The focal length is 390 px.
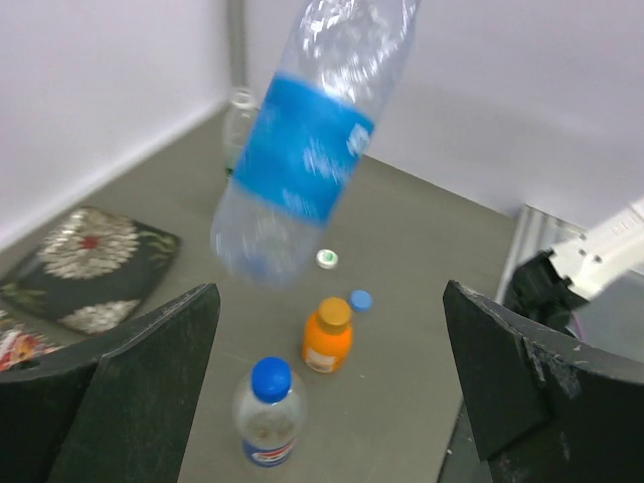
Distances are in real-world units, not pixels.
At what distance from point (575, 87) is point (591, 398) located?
74.0 centimetres

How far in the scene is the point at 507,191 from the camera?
0.81 m

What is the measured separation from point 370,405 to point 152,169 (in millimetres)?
588

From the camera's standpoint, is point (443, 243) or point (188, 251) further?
point (443, 243)

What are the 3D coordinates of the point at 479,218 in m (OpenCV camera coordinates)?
(0.304, -0.047, 0.784)

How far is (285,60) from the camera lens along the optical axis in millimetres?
201

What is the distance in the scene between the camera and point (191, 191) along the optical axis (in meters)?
0.73

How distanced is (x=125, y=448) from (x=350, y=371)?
484 mm

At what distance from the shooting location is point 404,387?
53.8cm

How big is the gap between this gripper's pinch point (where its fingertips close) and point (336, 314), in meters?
0.32

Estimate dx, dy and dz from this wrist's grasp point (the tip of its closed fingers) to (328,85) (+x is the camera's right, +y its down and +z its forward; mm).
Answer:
(0, -97, 46)

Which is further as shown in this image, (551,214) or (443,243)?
(551,214)

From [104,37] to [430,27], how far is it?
55.3 centimetres

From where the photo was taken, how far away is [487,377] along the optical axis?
0.355 feet

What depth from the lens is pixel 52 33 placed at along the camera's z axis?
1.873 ft

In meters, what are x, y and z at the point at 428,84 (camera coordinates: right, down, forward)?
(0.194, -0.304, 0.753)

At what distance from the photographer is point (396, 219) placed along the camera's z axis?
29.58 inches

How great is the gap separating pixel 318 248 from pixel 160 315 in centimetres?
57.4

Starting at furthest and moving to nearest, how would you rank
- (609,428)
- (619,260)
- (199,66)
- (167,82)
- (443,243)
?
(199,66)
(167,82)
(443,243)
(619,260)
(609,428)

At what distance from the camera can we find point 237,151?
2.005 ft

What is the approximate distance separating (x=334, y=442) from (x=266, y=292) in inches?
9.29

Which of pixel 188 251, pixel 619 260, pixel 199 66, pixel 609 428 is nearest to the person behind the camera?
pixel 609 428

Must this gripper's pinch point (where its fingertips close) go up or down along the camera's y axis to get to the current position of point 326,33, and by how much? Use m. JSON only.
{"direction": "up", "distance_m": 0.123}

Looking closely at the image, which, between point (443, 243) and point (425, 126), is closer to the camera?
point (443, 243)

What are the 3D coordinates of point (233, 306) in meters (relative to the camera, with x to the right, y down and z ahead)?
(-0.139, 0.096, 0.587)

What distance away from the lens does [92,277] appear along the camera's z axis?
579mm

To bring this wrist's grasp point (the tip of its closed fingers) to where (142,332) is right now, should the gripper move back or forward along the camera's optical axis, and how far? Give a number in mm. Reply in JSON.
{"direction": "back", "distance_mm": 53}
